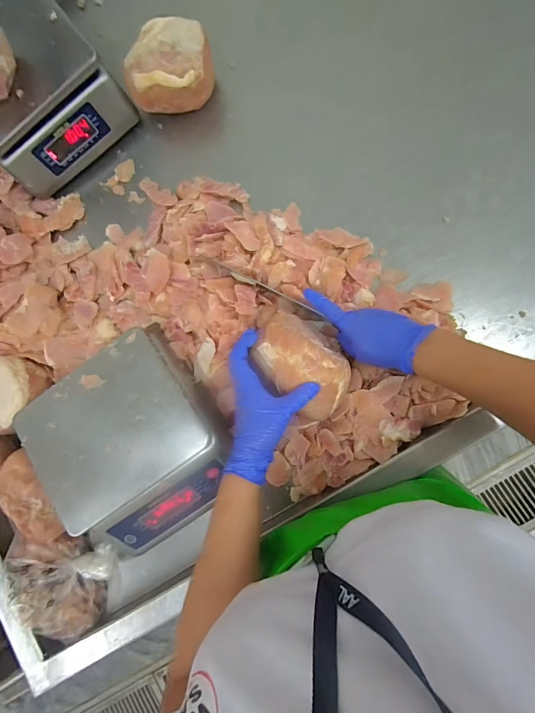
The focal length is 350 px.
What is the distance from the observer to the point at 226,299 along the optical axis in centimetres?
51.7

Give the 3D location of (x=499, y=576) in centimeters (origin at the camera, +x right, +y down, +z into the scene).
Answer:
(12.3, 11.7, 18.7)

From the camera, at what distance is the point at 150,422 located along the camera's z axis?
0.448 m

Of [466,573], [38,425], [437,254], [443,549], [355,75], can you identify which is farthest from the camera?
[355,75]

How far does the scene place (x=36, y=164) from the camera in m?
0.581

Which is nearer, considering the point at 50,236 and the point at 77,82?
the point at 77,82

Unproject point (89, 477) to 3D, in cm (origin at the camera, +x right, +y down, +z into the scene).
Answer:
(-22.7, 15.4, 44.9)

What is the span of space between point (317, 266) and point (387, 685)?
1.540 ft

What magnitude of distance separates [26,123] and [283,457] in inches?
25.08

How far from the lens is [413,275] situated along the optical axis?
21.12 inches

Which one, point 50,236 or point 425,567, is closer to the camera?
point 425,567

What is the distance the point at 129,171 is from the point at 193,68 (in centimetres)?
19.4

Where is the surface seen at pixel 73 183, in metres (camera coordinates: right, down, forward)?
(-0.350, -0.312, 0.633)

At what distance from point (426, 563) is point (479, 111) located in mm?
652

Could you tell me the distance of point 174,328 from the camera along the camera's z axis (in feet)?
1.732

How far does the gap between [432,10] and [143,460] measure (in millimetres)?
812

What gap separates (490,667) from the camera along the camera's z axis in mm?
156

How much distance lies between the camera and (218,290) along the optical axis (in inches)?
20.38

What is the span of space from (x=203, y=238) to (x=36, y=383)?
0.335 meters

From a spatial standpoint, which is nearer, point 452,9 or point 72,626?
point 72,626

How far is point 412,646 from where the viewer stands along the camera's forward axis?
0.180 m

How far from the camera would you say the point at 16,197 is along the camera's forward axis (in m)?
0.618

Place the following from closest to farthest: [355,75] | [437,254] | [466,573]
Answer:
[466,573] < [437,254] < [355,75]
